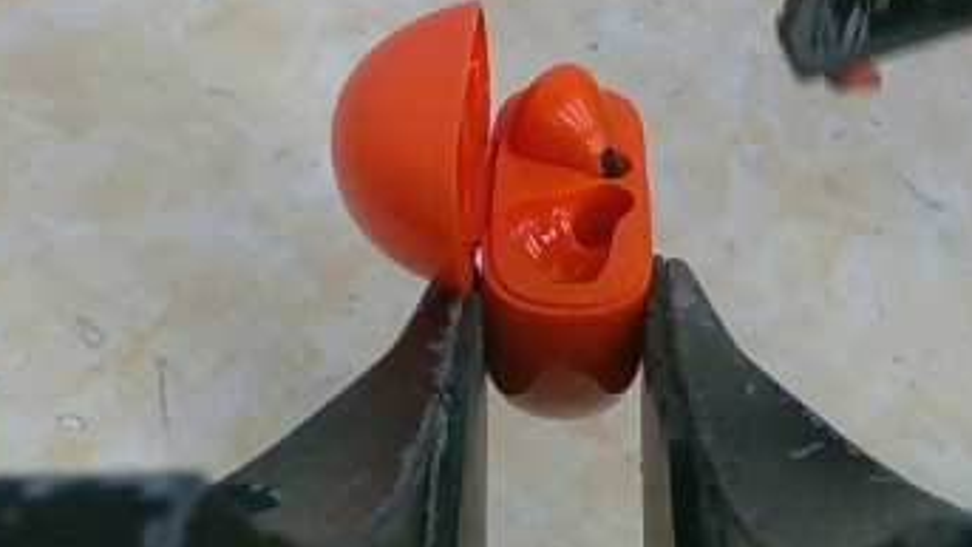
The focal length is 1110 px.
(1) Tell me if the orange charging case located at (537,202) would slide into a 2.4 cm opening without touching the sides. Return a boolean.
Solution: false
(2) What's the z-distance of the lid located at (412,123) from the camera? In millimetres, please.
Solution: 124 mm
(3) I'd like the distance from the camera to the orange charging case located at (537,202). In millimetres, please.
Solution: 136 mm
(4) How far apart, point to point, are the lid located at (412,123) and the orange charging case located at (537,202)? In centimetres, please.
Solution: 2.1 cm
